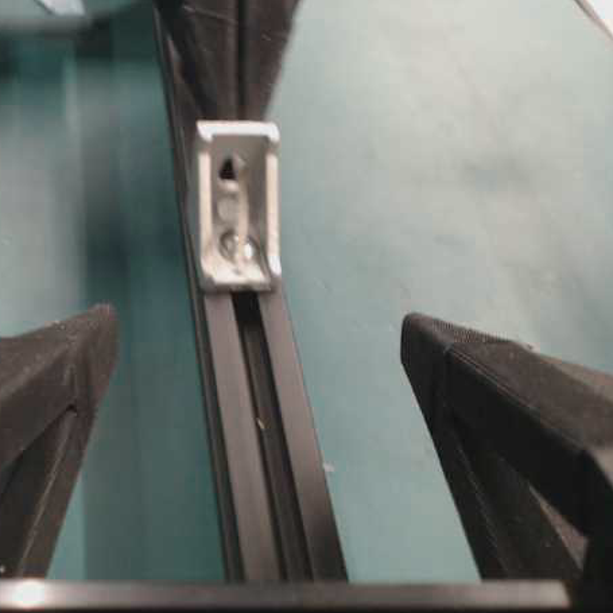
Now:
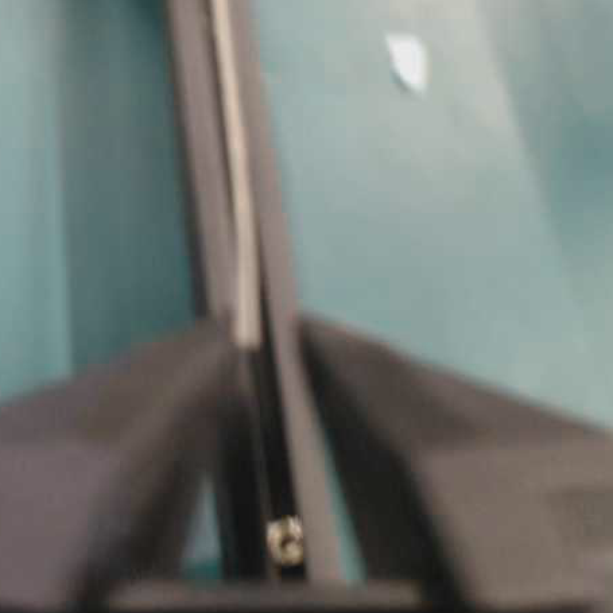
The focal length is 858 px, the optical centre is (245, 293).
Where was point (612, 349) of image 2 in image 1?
out of view
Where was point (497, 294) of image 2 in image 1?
out of view
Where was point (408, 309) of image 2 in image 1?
out of view
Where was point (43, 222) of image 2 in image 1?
out of view
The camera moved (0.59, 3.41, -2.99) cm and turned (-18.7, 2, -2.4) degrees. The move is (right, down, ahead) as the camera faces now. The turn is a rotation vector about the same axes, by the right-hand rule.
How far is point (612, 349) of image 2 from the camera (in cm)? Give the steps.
In image 1: out of view, so can't triangulate
Depth by eye ~ 23.6 cm
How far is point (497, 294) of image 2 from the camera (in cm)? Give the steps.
In image 1: out of view, so can't triangulate
Depth by eye ~ 23.5 cm
